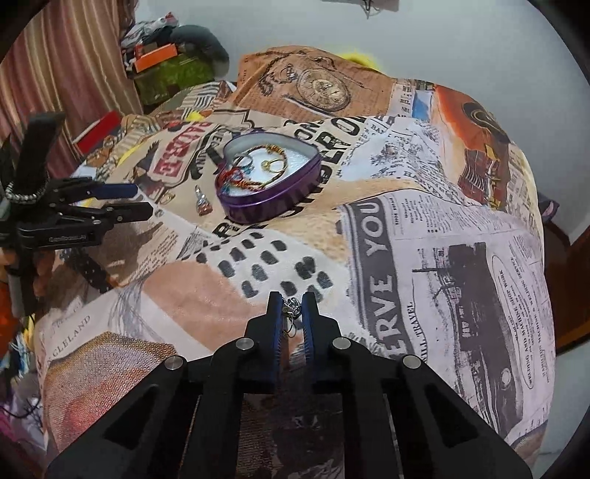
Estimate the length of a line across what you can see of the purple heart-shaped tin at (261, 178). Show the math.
True size ≈ 9.4 cm
Opposite edges: (218, 172), (316, 187)
Size in pixels = √((316 − 218)² + (187 − 172)²) = 99 px
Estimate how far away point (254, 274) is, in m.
0.132
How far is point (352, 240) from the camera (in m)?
0.143
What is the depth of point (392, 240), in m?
0.144
